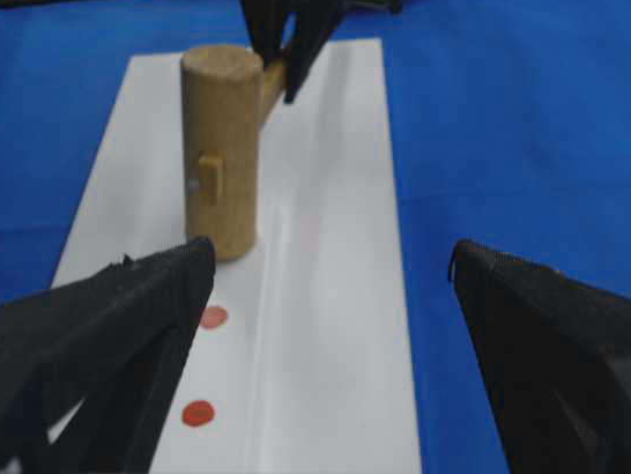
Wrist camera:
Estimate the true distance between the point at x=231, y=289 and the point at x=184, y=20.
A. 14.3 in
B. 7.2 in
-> A.
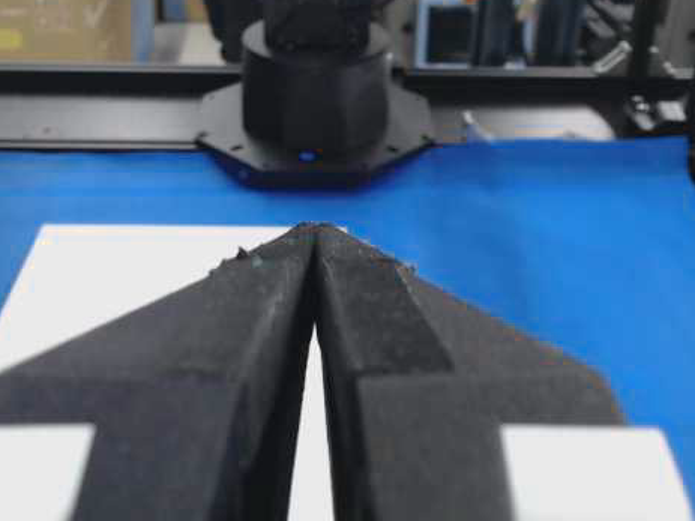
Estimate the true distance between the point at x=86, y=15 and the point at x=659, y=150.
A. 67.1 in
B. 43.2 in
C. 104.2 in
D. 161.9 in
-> A.
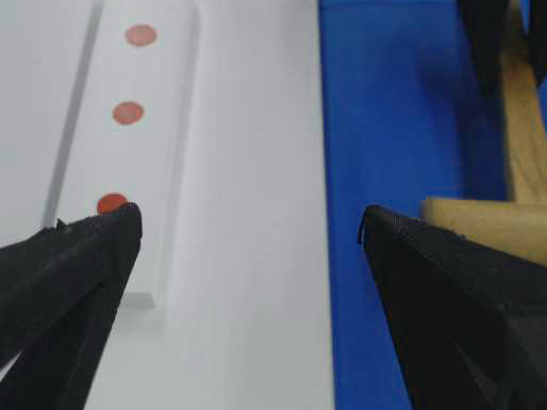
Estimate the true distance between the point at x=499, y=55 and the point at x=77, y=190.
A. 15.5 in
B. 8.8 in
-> B.
